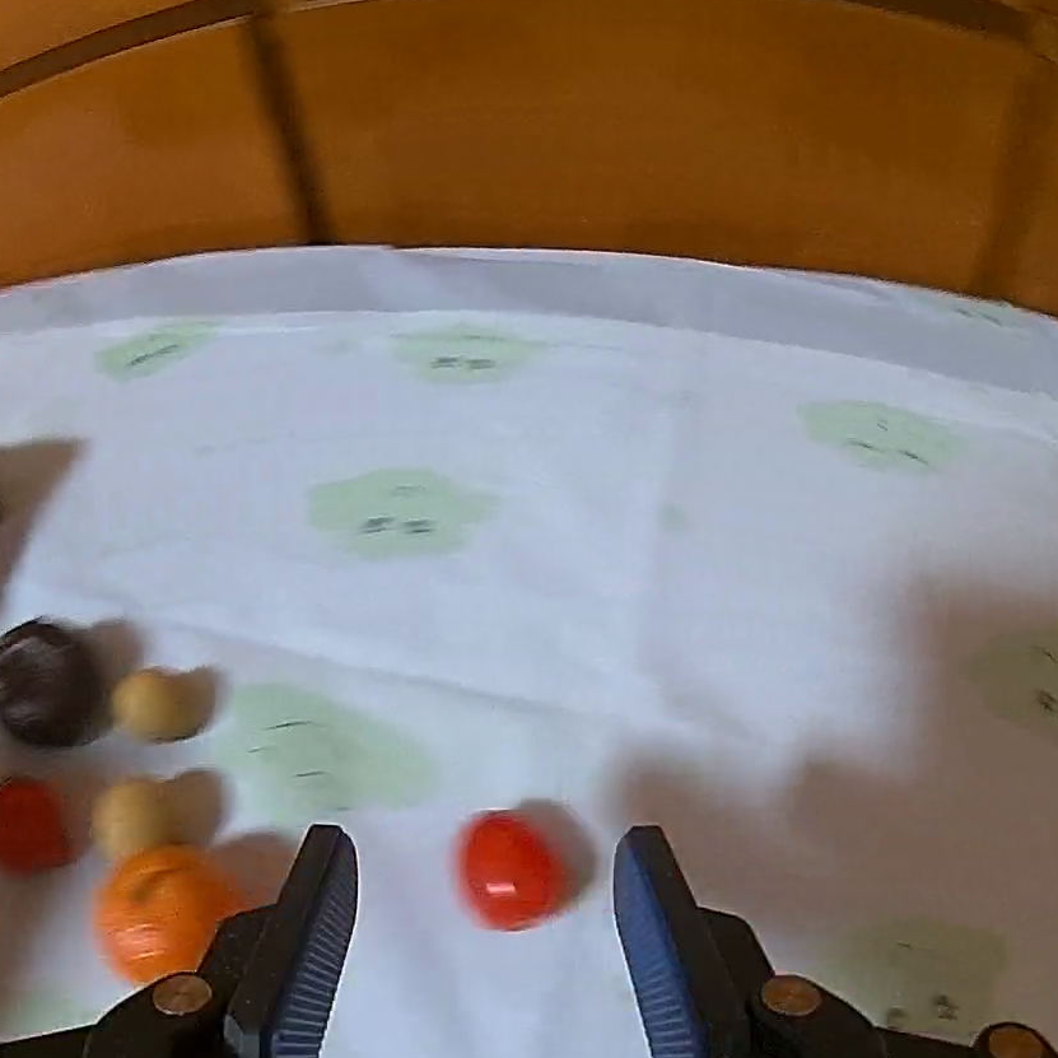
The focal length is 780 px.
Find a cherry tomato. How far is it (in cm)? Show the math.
Location: (511, 876)
Edge pixels: (481, 817), (534, 924)
Span in pixels = √((534 - 481)² + (924 - 817)²) = 119 px
Real span ≈ 3.0 cm
Distance = focal length × real span / span in pixels = 780 × 3.0 / 119 = 19.7 cm
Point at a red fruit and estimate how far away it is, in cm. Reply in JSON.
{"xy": [23, 830], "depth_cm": 19.9}
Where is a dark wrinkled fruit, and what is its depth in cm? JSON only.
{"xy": [43, 681], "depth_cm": 22.5}
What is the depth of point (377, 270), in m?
0.38
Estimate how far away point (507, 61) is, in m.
0.31
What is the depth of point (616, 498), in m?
0.27
